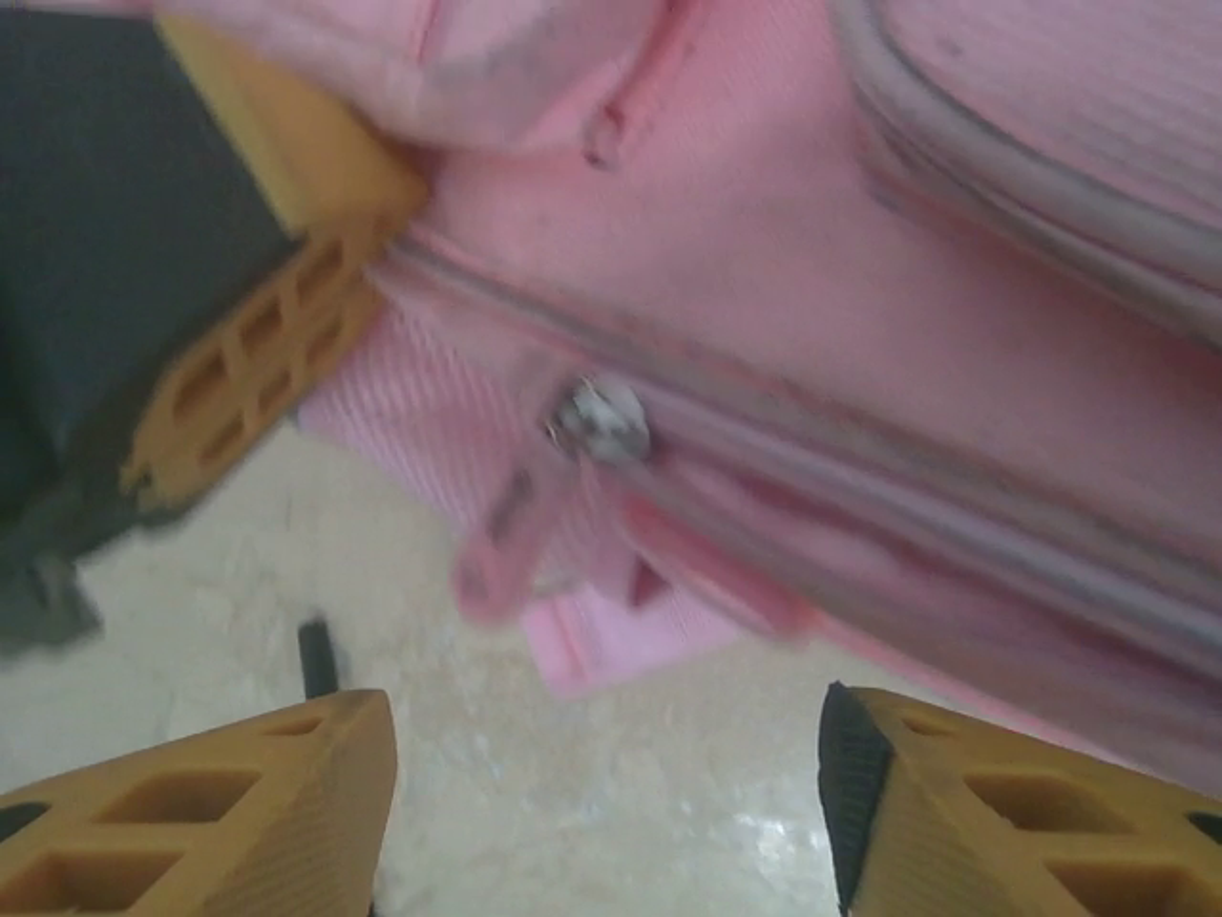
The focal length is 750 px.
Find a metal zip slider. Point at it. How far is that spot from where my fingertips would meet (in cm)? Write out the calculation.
Where the fingertips would meet: pixel (622, 740), depth ≈ 9.4 cm
Metal zip slider: pixel (598, 423), depth ≈ 10.9 cm
Ahead = object depth - fingertip depth = 10.9 - 9.4 = 1.5 cm
Right of the fingertips ≈ -0.3 cm
Down from the fingertips ≈ -4.0 cm
Distance = √(ahead² + right² + down²) = √(1.5² + (-0.3)² + (-4.0)²) = 4.3 cm
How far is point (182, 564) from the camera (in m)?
0.296
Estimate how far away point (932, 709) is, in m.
0.084
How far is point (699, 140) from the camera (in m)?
0.107
